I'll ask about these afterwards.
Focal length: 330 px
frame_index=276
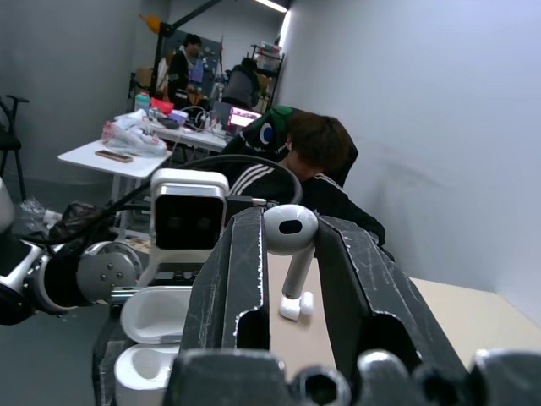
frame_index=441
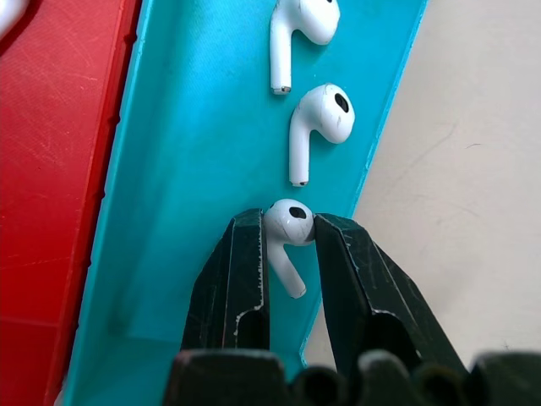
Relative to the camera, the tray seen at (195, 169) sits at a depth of 0.099 meters.
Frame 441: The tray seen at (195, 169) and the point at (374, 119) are 0.061 meters apart.
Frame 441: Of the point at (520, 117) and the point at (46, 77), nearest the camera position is the point at (46, 77).
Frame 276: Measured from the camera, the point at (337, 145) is 1.129 meters away.
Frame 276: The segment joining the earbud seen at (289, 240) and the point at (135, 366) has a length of 0.078 meters.
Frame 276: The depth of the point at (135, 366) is 0.122 meters.
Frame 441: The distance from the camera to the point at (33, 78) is 0.085 meters.
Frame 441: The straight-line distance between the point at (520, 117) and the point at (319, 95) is 0.080 meters.
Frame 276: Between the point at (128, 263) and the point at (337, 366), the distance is 0.233 meters.
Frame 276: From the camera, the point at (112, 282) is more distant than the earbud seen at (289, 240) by 0.173 meters.
